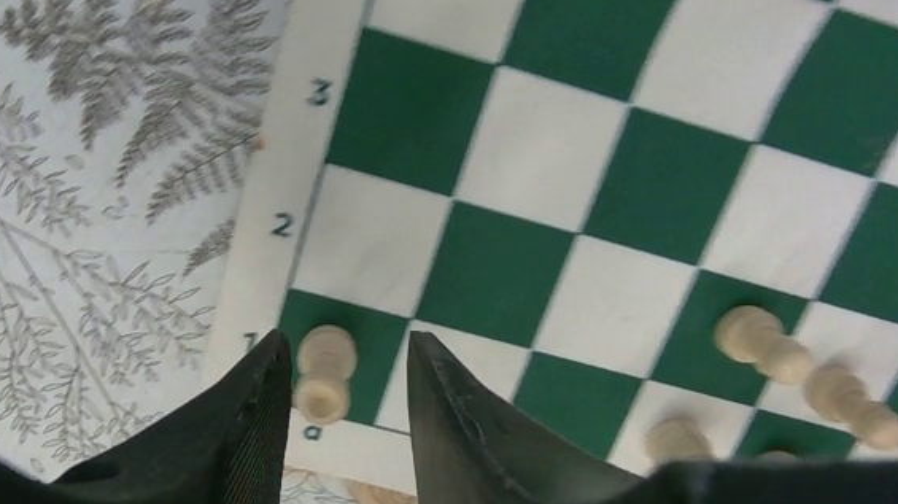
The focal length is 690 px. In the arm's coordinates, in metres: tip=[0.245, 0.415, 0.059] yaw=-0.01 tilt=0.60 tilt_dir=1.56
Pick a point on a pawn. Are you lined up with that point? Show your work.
Pawn: at (326, 353)
Going straight down, the gripper lands at: (352, 279)
Gap right in the image ≈ -0.007 m
Gap up in the image ≈ -0.018 m
Image right, in the arm's axes = (cos(yaw), sin(yaw)) = (cos(-0.01), sin(-0.01)) = (1.000, -0.010)
Image up, in the arm's axes = (-sin(yaw), cos(yaw)) = (0.010, 1.000)
Move = gap right × image right + gap up × image up = -0.007 × (1.000, -0.010) + (-0.018) × (0.010, 1.000) = (-0.007, -0.018) m
New position = tip + move = (0.245, 0.415) + (-0.007, -0.018) = (0.238, 0.397) m
Distance to move = √((-0.007)² + (-0.018)²) = 0.019 m
Lined up (within 0.02 m)? 0.019 < 0.02, so yes
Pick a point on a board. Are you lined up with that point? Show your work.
Board: at (644, 112)
Going straight down, the gripper lands at: (352, 279)
Gap right in the image ≈ 0.078 m
Gap up in the image ≈ 0.047 m
Image right, in the arm's axes = (cos(yaw), sin(yaw)) = (cos(-0.01), sin(-0.01)) = (1.000, -0.010)
Image up, in the arm's axes = (-sin(yaw), cos(yaw)) = (0.010, 1.000)
Move = gap right × image right + gap up × image up = 0.078 × (1.000, -0.010) + 0.047 × (0.010, 1.000) = (0.078, 0.046) m
New position = tip + move = (0.245, 0.415) + (0.078, 0.046) = (0.323, 0.461) m
Distance to move = √(0.078² + 0.046²) = 0.091 m
Lined up (within 0.02 m)? 0.091 ≥ 0.02, so no
